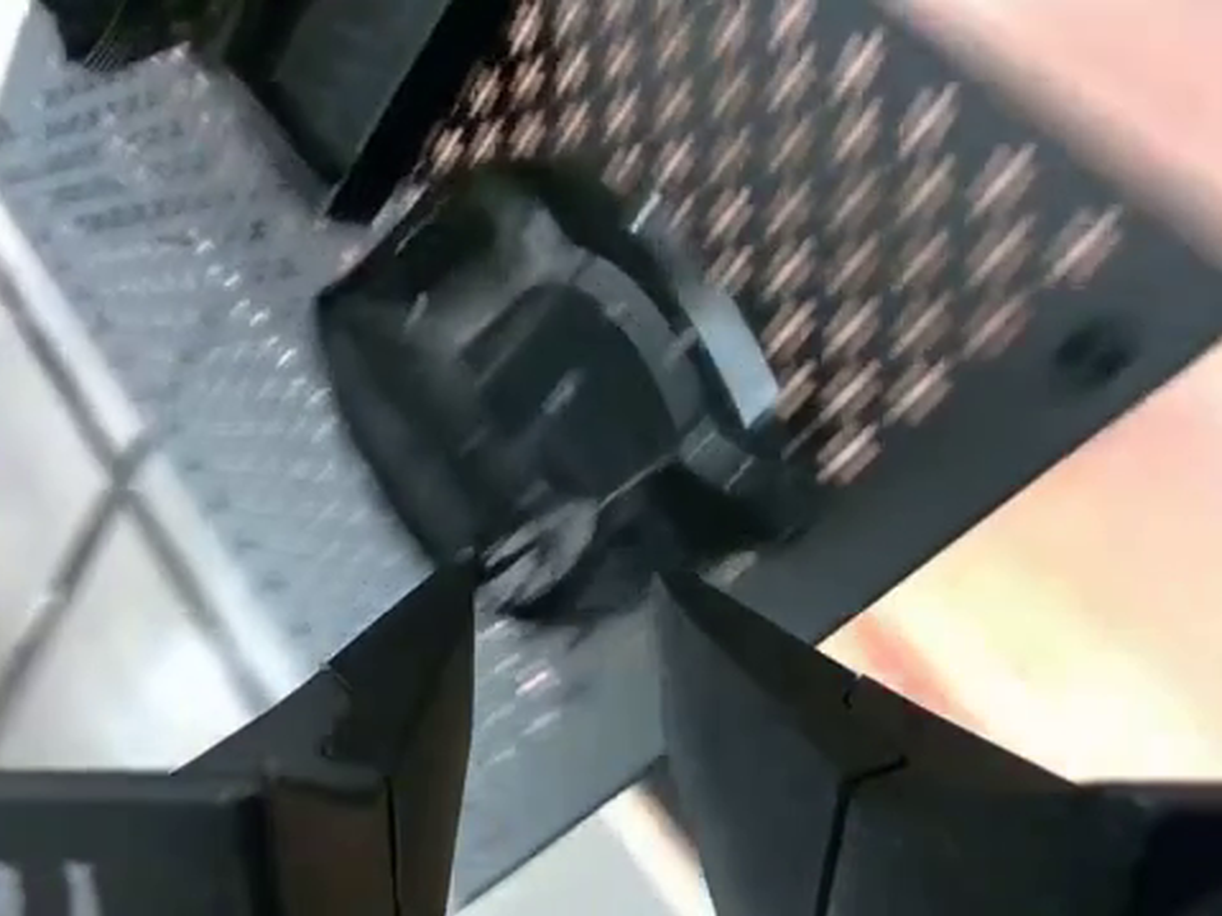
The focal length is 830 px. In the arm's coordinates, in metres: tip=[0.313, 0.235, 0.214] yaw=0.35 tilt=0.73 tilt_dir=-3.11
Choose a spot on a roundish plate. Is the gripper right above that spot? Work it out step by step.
Roundish plate: pixel (547, 384)
Spot straight below the gripper: (777, 529)
Offset right in the image ≈ -0.045 m
Offset up in the image ≈ 0.027 m
Image right, in the arm's axes = (cos(yaw), sin(yaw)) = (cos(0.35), sin(0.35)) = (0.939, 0.343)
Image up, in the arm's axes = (-sin(yaw), cos(yaw)) = (-0.343, 0.939)
Move = offset right × image right + offset up × image up = -0.045 × (0.939, 0.343) + 0.027 × (-0.343, 0.939) = (-0.052, 0.010) m
New position = tip + move = (0.313, 0.235) + (-0.052, 0.010) = (0.261, 0.245) m
Length of the move = √((-0.052)² + 0.010²) = 0.053 m
Lined up (within 0.02 m)? 0.053 ≥ 0.02, so no
